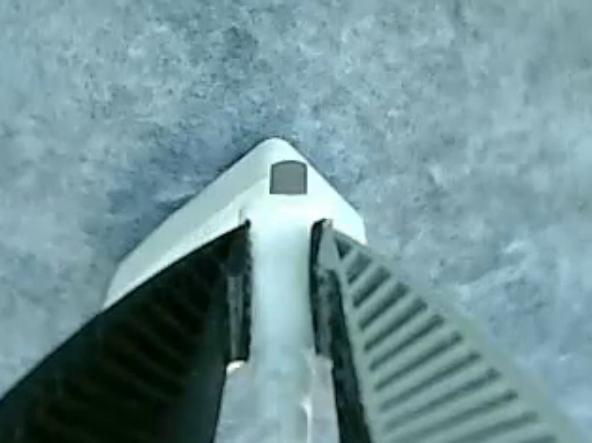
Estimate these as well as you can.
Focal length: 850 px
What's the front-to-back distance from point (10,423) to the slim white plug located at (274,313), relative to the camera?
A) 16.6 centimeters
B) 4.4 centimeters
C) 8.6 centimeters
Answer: B) 4.4 centimeters
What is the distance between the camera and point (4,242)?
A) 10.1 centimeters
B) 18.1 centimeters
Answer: B) 18.1 centimeters
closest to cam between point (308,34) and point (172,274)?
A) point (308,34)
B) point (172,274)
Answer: B) point (172,274)
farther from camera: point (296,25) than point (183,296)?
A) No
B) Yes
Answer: B) Yes
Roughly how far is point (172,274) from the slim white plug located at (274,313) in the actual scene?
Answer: 2.0 centimeters
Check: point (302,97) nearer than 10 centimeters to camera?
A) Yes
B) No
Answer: B) No
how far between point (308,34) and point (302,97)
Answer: 1.3 centimeters
